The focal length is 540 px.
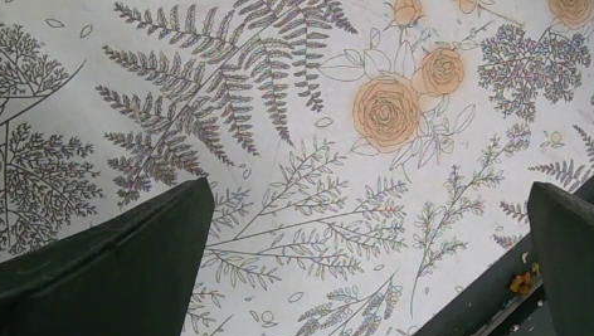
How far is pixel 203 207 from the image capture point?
15.0 centimetres

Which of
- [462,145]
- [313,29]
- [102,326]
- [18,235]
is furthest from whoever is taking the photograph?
[462,145]

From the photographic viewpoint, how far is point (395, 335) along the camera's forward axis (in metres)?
0.301

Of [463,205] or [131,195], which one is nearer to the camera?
[131,195]

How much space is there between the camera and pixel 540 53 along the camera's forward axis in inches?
12.14

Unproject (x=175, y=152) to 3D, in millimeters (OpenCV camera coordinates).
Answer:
(-55, -8, 261)

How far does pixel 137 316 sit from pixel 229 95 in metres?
0.166

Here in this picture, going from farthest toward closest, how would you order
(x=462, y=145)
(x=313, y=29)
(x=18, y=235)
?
1. (x=462, y=145)
2. (x=313, y=29)
3. (x=18, y=235)

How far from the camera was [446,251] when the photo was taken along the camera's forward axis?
0.998ft

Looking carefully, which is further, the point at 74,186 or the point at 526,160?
the point at 526,160

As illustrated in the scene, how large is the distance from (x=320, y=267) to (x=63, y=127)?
0.137 metres

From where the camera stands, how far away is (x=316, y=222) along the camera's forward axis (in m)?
0.283

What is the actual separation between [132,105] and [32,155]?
45 mm

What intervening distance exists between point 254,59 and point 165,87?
4.3 centimetres

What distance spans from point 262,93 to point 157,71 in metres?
0.049

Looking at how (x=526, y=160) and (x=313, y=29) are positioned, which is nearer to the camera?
(x=313, y=29)

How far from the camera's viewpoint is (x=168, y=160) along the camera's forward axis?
0.856 feet

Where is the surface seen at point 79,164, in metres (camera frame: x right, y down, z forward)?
(-0.093, -0.002, 0.252)

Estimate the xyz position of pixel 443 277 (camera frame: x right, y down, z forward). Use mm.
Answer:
(84, 62, 306)

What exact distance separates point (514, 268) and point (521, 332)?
3.9 centimetres

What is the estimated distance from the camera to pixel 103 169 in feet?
0.835

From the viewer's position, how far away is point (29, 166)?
0.811 feet

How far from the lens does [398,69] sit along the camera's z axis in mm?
286
